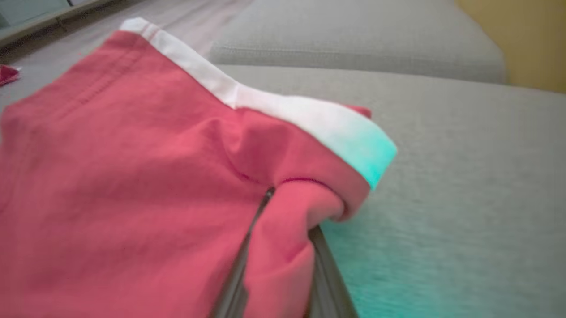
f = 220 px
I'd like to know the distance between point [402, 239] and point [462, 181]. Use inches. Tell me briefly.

2.4 in or so.

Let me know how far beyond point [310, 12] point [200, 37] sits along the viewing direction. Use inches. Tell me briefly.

Around 40.0 in, I think.

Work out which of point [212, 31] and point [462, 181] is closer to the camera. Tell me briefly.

Point [462, 181] is closer.

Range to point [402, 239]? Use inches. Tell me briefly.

4.1 in.

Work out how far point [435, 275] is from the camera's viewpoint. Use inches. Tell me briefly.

About 3.6 in from the camera.

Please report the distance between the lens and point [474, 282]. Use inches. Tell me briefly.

The camera is 3.5 in from point [474, 282].

